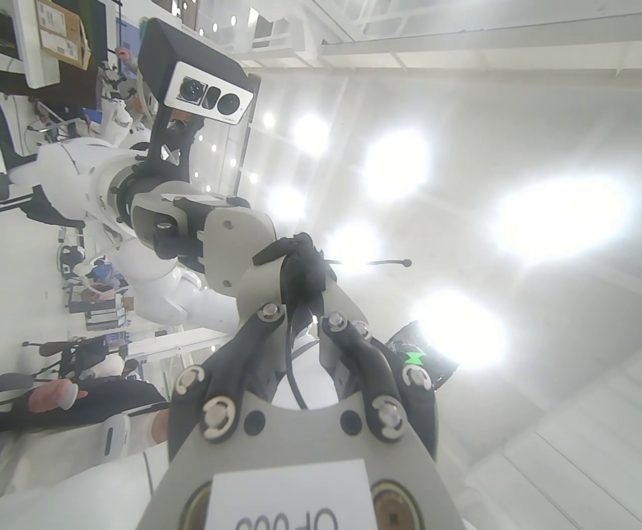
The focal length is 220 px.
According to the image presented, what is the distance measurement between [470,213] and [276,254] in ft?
15.693

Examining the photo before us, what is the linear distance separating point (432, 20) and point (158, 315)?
19.503ft

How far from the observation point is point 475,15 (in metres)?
3.550

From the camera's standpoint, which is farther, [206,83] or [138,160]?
[138,160]

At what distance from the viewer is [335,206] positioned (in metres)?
4.720

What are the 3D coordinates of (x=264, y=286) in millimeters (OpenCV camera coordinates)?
(-22, 12, 111)

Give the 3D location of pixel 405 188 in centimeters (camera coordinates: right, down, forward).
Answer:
(180.6, -139.9, 419.3)

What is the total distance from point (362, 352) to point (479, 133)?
5.141 metres

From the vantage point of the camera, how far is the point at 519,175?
3580mm

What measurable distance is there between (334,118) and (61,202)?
5290 millimetres

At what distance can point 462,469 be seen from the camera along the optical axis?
433.3 centimetres

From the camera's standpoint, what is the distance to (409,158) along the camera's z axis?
4.137 m

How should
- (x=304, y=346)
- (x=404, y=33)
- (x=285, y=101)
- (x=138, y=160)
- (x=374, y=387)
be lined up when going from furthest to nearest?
(x=285, y=101), (x=404, y=33), (x=304, y=346), (x=138, y=160), (x=374, y=387)

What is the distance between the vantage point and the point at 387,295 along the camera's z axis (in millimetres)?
4493

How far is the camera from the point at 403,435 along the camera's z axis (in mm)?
59

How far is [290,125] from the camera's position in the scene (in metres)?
4.947

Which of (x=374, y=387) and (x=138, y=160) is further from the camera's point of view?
(x=138, y=160)
